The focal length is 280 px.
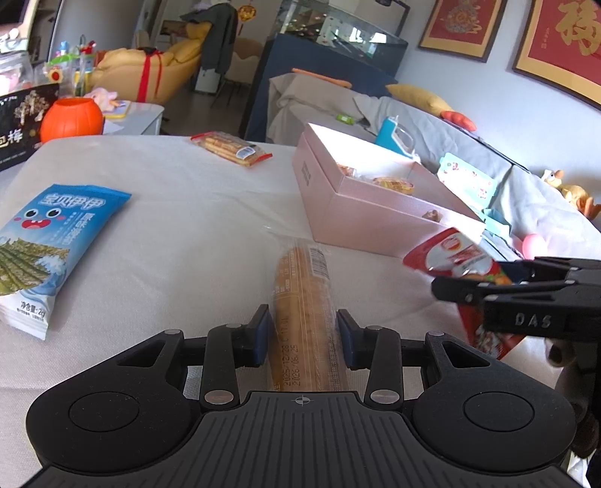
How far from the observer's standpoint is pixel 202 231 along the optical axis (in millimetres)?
212

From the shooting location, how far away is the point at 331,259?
240 mm

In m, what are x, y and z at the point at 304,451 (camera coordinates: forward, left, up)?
(0.045, -0.001, -0.040)

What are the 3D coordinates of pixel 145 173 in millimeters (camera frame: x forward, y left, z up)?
(254, 163, 78)

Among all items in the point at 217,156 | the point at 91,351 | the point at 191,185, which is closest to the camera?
the point at 91,351

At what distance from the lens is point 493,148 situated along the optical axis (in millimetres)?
957

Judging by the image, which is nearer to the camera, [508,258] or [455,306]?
[455,306]

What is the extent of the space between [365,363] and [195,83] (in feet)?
13.90

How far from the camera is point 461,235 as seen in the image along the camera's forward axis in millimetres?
208

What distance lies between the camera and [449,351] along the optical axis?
8.0 centimetres

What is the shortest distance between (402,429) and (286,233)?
21.0 cm

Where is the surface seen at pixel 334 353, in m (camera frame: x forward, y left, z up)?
(0.113, -0.014, -0.045)

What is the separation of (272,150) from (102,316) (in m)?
0.37

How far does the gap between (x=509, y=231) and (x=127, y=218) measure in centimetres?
104.9

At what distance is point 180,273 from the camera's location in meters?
0.17

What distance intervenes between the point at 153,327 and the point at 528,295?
20.7 centimetres

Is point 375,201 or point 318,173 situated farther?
point 318,173

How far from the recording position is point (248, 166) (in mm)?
334

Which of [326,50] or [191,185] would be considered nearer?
[191,185]

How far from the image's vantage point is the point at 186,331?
13.9cm

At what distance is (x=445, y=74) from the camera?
1.42m

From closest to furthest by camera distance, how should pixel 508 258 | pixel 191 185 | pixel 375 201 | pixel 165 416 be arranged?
pixel 165 416, pixel 375 201, pixel 191 185, pixel 508 258

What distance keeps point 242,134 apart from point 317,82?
0.71m
